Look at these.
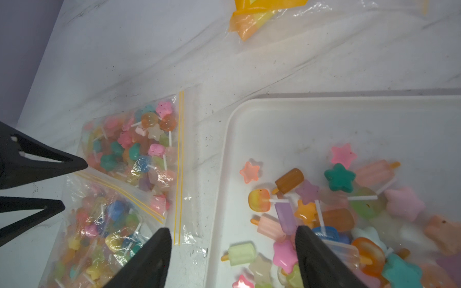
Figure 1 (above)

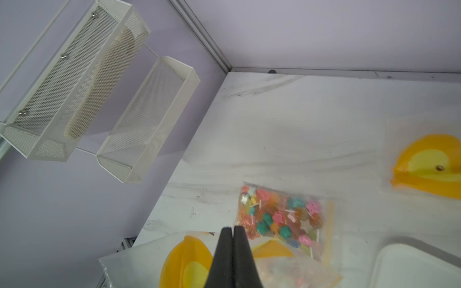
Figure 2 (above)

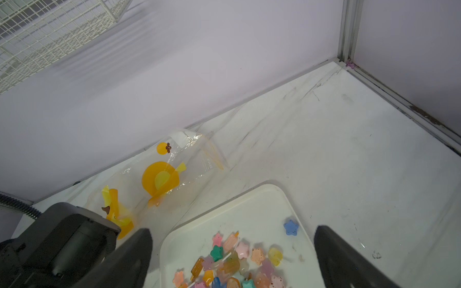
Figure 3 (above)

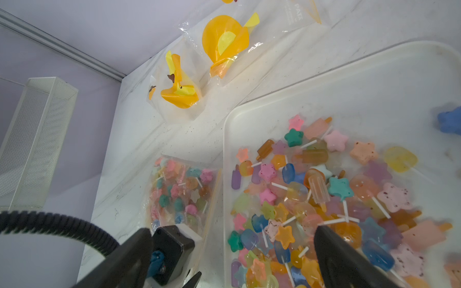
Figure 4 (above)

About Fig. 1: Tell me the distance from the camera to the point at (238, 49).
The point at (238, 49) sits about 9.1 in away.

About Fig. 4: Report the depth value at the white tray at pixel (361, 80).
Somewhere near 7.9 in.

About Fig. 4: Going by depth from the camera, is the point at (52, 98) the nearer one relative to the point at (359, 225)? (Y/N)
N

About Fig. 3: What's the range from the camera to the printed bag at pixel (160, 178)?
Maybe 16.2 in.

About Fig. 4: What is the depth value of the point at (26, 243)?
About 19.3 in from the camera.

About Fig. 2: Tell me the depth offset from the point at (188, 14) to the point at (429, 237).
Approximately -11.0 in.

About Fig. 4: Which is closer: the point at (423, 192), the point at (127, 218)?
That's the point at (423, 192).

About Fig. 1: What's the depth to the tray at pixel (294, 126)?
The depth is 7.3 in.

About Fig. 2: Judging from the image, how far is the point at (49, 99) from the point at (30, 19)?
It's about 5.8 in.

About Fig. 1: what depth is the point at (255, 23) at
7.8 in or so.

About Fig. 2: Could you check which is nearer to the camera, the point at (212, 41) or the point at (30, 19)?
Going with the point at (30, 19).

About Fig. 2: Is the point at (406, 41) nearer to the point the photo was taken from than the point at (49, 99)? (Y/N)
Y

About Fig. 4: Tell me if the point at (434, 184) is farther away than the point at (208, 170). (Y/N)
N

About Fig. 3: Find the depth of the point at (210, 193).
Maybe 15.6 in.

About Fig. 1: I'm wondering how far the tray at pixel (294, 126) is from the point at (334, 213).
Approximately 3.3 in.

